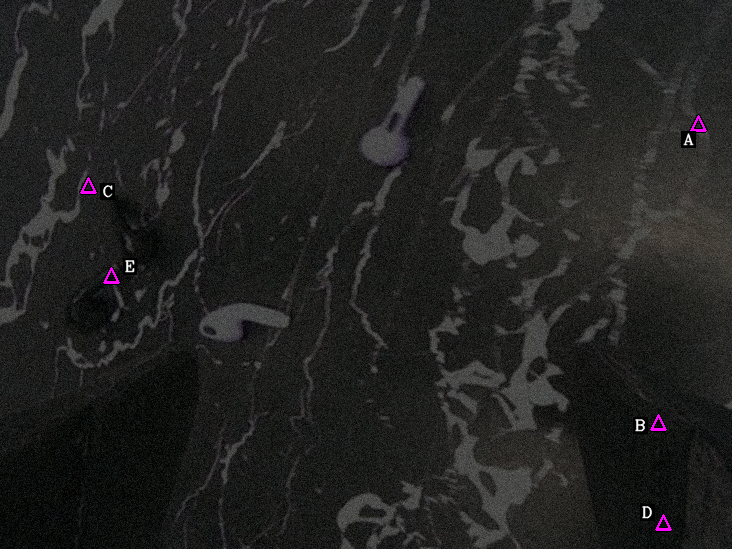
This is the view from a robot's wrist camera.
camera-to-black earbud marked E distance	29 cm
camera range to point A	21 cm
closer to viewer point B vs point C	point B
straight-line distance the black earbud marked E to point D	25 cm
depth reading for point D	9 cm
